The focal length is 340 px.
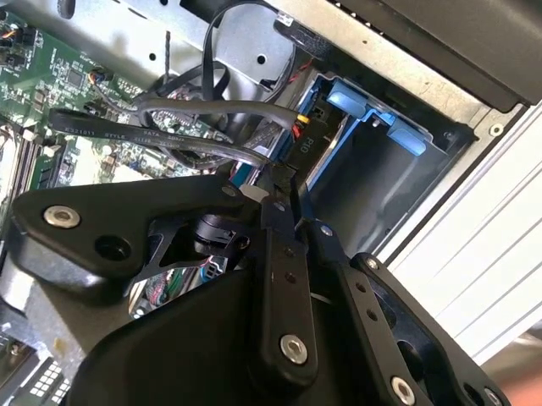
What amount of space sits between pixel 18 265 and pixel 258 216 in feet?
0.218

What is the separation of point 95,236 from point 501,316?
439mm

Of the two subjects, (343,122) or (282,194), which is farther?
(343,122)

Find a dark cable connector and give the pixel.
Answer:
(283,182)

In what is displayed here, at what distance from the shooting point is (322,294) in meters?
0.097

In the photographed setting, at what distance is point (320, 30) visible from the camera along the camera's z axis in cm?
11.9

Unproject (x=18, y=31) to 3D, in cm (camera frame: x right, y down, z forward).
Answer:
(-19.6, -13.3, 25.9)

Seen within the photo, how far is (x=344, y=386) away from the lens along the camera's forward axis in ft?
0.224

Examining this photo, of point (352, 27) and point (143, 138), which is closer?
point (352, 27)

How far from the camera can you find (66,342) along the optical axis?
0.061 meters

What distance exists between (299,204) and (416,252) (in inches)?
10.22

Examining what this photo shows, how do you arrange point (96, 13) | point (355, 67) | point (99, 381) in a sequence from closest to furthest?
1. point (99, 381)
2. point (355, 67)
3. point (96, 13)

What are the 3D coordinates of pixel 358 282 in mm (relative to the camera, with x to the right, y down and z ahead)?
(25, 22, 94)

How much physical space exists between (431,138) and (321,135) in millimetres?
48

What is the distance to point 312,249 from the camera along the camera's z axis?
0.115 metres

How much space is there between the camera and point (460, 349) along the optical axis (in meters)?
0.089

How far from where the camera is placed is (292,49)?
0.185 meters

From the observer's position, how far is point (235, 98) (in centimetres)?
28.6
